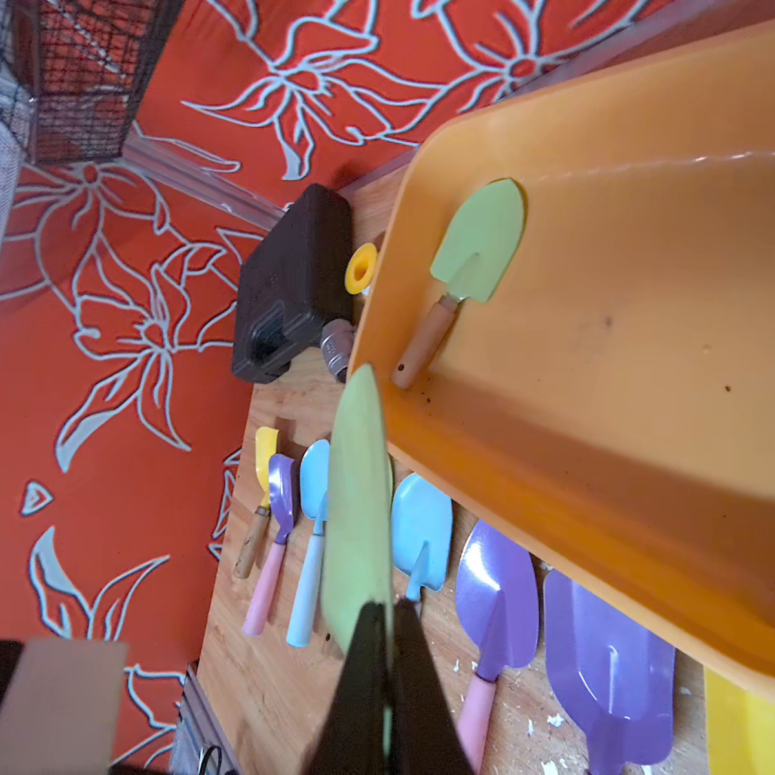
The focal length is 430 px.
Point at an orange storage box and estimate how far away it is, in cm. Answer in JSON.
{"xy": [721, 470], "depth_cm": 23.0}
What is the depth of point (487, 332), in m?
0.368
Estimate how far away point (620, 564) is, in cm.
21.9
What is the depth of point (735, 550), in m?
0.219
